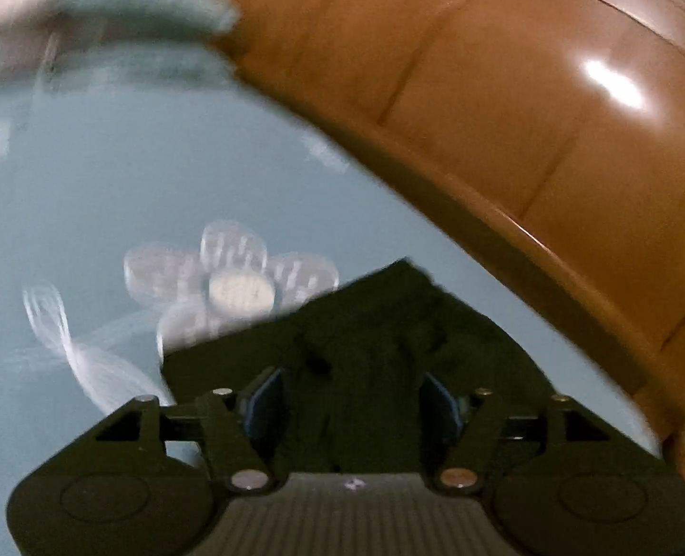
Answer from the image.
**Question:** Let me know the depth of pixel <225, 237>. Round it. Use a full sentence.
**Answer:** From the look of it, pixel <225, 237> is 28 cm from the camera.

**Question:** how much deeper in the frame is pixel <320, 55> than pixel <601, 305>
Round it. Use a full sentence.
**Answer:** Along the depth axis, pixel <320, 55> lies beyond pixel <601, 305> by 24 cm.

**Question:** Distance of pixel <624, 174> from the lens? Round it. Use a full sentence.
**Answer:** Pixel <624, 174> is at a depth of 30 cm.

**Question:** How long would a straight line from pixel <614, 62> to pixel <601, 305> be? Round it. Use a full sentence.
**Answer:** The 3D distance between pixel <614, 62> and pixel <601, 305> comes to 32 cm.

